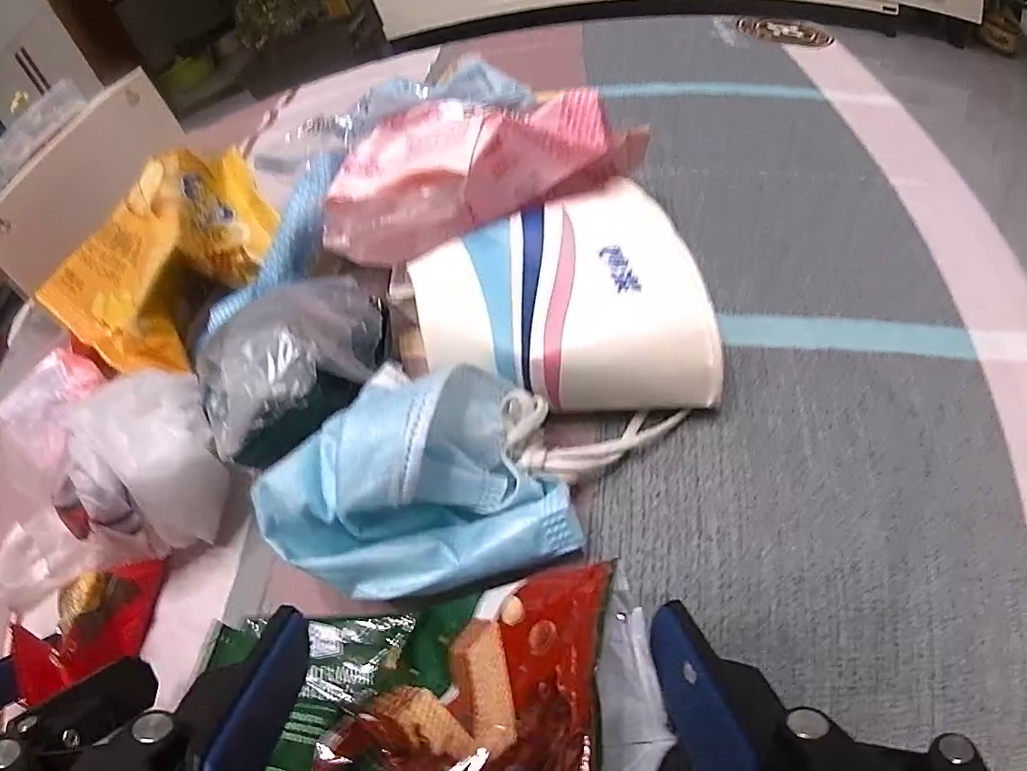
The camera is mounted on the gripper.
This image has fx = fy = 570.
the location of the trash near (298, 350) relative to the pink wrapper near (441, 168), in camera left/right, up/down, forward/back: 4.3 cm left, 5.6 cm down and 0.6 cm forward
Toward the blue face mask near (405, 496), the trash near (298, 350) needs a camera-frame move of 3.7 cm right, 4.2 cm down and 2.5 cm back.
